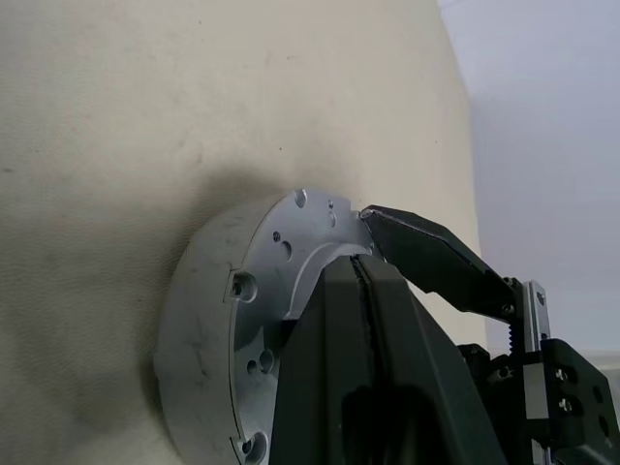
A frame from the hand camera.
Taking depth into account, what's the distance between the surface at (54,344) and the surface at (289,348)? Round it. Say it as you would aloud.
two inches
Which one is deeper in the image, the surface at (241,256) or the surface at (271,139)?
the surface at (271,139)
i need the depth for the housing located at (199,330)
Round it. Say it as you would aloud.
four inches
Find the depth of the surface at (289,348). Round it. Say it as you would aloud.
three inches
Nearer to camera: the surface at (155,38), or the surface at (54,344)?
the surface at (54,344)
